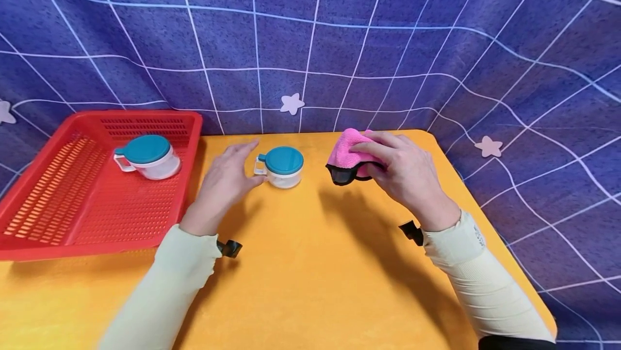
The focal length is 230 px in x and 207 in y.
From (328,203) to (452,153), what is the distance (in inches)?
16.63

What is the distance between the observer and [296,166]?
19.50 inches

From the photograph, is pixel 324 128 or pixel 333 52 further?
pixel 324 128

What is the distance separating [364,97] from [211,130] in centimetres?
41.2

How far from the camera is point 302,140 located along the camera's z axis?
25.77 inches

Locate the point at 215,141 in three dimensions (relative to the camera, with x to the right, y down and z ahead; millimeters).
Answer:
(-272, -100, 621)

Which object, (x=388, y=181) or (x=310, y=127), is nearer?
(x=388, y=181)

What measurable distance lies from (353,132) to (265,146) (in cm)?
30.6

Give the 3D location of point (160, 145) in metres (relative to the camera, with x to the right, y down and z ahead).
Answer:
(-0.326, -0.067, 0.483)

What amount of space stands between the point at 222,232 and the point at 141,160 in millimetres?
230

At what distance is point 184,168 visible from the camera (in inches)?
17.07

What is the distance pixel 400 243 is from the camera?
0.50 m

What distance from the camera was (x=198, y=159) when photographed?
1.923 ft

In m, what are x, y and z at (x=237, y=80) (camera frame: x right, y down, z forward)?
(-0.171, -0.225, 0.499)

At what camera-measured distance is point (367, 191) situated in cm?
57.4

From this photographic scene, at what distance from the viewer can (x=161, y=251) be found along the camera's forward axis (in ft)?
1.00

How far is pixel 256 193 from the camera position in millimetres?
530

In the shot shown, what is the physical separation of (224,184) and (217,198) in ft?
0.09

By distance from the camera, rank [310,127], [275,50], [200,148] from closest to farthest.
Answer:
[275,50]
[200,148]
[310,127]

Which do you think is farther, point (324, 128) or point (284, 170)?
point (324, 128)

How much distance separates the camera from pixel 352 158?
36.4 centimetres

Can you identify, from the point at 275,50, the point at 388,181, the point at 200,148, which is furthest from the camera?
the point at 200,148

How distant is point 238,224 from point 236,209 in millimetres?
41
